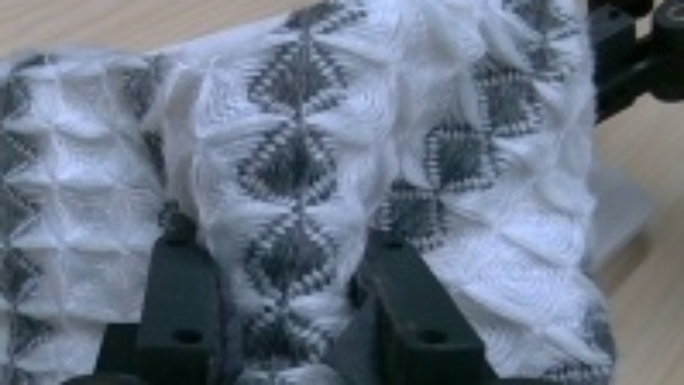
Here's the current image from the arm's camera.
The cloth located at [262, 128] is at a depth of 9.2 centimetres.
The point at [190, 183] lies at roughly 9.8 centimetres from the camera.
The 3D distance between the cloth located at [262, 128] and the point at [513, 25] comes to 4.0 centimetres.
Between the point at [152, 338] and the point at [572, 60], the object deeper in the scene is the point at [572, 60].
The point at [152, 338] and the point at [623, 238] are 23.6 centimetres apart.
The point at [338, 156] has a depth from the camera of 9.3 centimetres.
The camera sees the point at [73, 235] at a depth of 11.3 centimetres.
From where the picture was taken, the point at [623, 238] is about 27.9 centimetres away.
